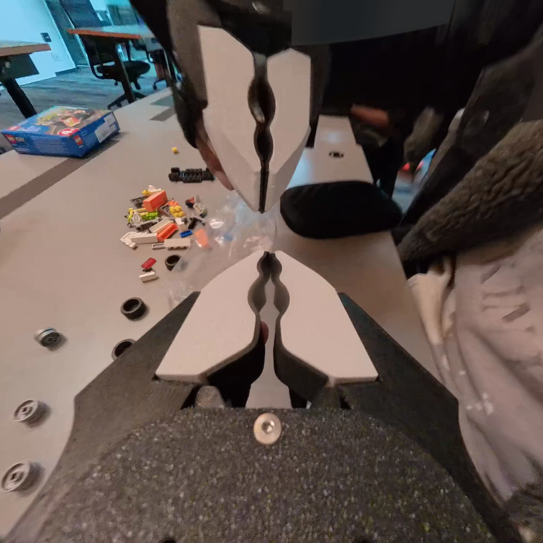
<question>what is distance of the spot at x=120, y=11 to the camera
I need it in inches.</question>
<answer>169.6 inches</answer>
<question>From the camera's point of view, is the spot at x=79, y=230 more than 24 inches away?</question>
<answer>no</answer>
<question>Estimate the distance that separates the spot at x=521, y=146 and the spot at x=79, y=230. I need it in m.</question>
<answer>0.472 meters</answer>
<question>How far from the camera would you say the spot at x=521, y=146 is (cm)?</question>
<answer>16.1 centimeters</answer>
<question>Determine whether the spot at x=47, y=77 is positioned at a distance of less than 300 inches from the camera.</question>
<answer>yes</answer>
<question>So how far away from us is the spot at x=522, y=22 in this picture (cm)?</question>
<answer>18.7 centimeters</answer>
